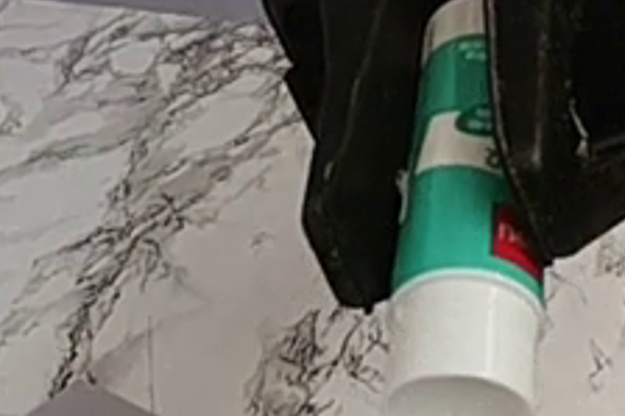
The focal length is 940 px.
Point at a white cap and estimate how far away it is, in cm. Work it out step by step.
Location: (461, 383)
Edge pixels: (393, 359), (535, 368)
Span in pixels = √((535 − 393)² + (368 − 359)²) = 142 px
Real span ≈ 1.6 cm
Distance from the camera = focal length × real span ÷ span in pixels = 940 × 1.6 ÷ 142 = 10.6 cm
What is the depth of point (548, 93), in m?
0.117
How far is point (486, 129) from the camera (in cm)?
12.6
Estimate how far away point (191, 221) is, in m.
0.547
